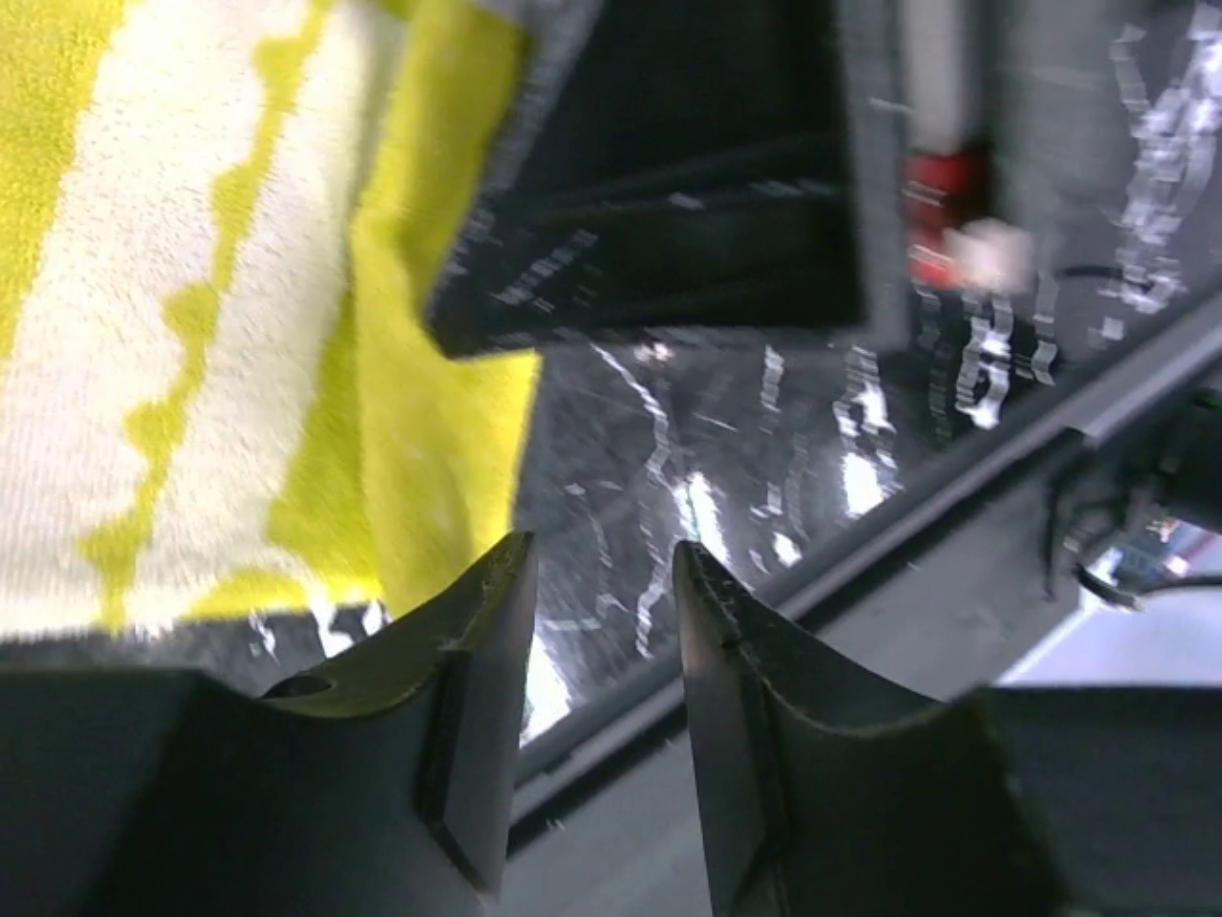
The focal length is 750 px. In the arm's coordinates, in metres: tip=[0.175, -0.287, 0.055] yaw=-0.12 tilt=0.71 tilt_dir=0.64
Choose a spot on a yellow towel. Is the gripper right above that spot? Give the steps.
Yellow towel: at (239, 430)
Where the gripper would land: (514, 485)
Error right in the picture ~ -0.059 m
Error up in the picture ~ 0.026 m
Picture right, in the arm's axes = (cos(yaw), sin(yaw)) = (cos(-0.12), sin(-0.12)) = (0.993, -0.120)
Picture up, in the arm's axes = (-sin(yaw), cos(yaw)) = (0.120, 0.993)
Move = error right * picture right + error up * picture up = -0.059 * (0.993, -0.120) + 0.026 * (0.120, 0.993) = (-0.055, 0.033) m
Goal = tip + move = (0.175, -0.287) + (-0.055, 0.033) = (0.120, -0.254) m
Distance to move = sqrt((-0.055)**2 + 0.033**2) = 0.064 m
Lined up (within 0.02 m)? 0.064 >= 0.02, so no
